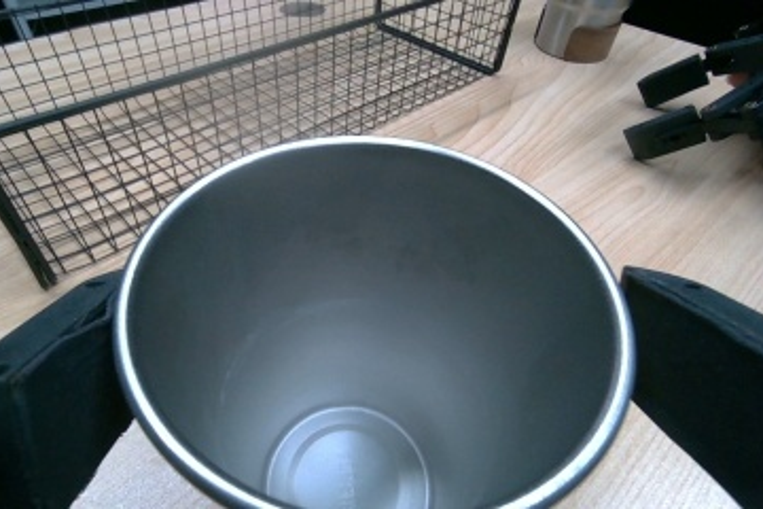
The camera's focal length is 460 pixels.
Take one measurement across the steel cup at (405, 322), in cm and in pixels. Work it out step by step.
Actual span ≈ 7.5 cm
Edges: (115, 322), (630, 322)
Apparent span = 630 - 115 = 515 px
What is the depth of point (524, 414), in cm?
8.9
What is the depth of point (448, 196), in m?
0.112
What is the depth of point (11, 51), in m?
0.401
